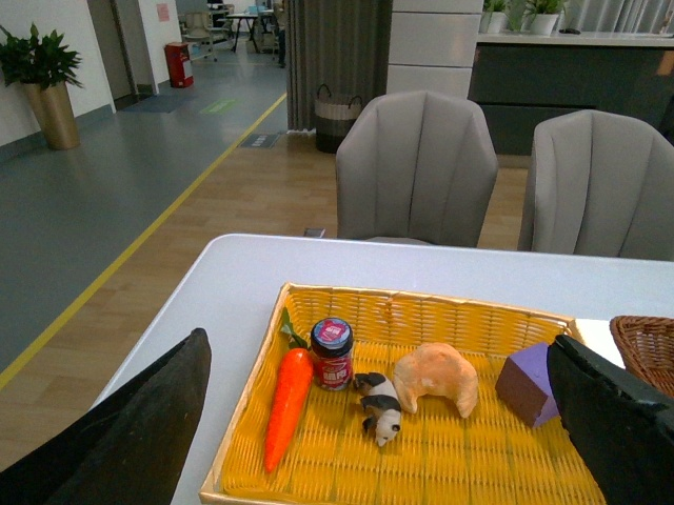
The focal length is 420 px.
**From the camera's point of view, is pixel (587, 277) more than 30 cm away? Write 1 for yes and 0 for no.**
1

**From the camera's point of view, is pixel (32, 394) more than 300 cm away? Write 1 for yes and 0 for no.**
0

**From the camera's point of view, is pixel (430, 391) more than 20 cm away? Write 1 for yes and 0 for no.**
1

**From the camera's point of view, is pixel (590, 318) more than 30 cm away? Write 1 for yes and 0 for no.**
1

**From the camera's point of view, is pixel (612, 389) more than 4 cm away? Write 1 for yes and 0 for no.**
1

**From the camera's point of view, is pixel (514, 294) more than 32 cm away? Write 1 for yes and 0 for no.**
1

